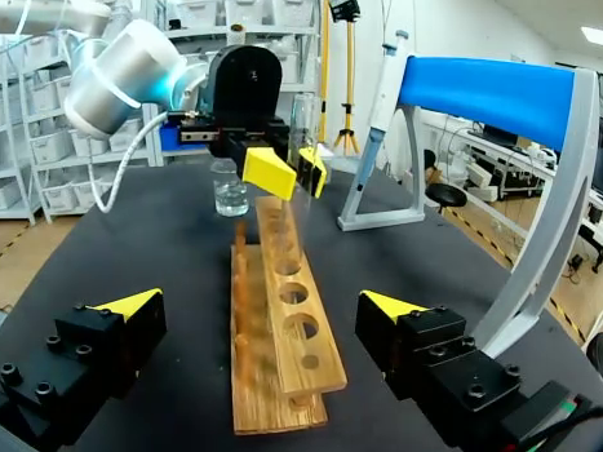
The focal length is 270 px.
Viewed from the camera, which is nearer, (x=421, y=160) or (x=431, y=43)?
(x=421, y=160)

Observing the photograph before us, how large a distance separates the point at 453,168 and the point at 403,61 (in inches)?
108.35

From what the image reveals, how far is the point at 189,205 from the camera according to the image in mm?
481

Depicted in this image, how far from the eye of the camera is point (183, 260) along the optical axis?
0.342 metres

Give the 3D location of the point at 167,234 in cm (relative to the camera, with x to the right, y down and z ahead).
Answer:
(-20.9, 1.6, 39.2)

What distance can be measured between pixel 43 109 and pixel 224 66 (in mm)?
2299

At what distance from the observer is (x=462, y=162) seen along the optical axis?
2534mm

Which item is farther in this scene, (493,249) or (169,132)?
(493,249)

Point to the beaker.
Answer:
(229,191)

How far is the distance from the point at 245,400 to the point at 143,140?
81.21 inches

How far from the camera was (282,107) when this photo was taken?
221.6cm

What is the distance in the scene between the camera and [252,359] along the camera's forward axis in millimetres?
209

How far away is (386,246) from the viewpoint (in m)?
0.395

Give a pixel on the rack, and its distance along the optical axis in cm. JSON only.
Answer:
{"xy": [276, 324], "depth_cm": 16.1}

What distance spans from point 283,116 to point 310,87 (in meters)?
0.559

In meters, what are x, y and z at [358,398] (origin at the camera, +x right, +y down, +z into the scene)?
(0.052, 0.145, 0.193)

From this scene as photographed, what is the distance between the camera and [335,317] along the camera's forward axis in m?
0.276

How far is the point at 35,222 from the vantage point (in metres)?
1.590

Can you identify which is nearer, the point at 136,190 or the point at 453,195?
the point at 136,190
